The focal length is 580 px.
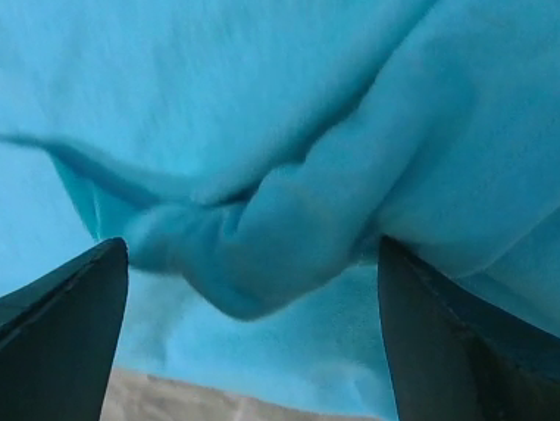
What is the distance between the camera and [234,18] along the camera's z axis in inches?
5.47

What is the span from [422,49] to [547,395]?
0.265 feet

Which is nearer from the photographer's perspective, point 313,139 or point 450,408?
point 450,408

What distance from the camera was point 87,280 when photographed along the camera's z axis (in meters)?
0.117

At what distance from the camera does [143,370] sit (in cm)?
20.8

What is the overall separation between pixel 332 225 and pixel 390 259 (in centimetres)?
1.6

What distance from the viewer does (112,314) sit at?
0.136 meters

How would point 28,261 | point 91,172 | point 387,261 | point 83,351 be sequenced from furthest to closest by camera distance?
point 28,261 → point 91,172 → point 387,261 → point 83,351

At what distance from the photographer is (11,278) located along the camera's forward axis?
0.236 m

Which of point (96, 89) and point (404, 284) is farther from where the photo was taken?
point (96, 89)

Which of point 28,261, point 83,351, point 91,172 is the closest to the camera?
point 83,351

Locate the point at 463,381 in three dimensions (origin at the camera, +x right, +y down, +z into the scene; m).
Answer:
(0.026, 0.024, 0.083)

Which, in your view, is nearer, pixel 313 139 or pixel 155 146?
pixel 313 139

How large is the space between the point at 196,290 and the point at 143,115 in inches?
2.08

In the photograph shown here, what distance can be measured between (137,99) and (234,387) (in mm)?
98

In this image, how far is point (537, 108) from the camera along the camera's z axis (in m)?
0.118

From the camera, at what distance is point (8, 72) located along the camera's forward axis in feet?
0.611

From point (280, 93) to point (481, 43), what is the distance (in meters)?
0.050

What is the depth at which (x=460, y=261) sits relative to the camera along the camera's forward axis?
0.452ft

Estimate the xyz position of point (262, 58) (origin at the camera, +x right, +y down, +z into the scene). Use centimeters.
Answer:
(-0.4, -3.8, 14.1)

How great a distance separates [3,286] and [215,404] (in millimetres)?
103

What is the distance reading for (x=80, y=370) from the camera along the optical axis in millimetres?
114

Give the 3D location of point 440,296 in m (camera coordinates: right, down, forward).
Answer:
(0.028, 0.015, 0.104)
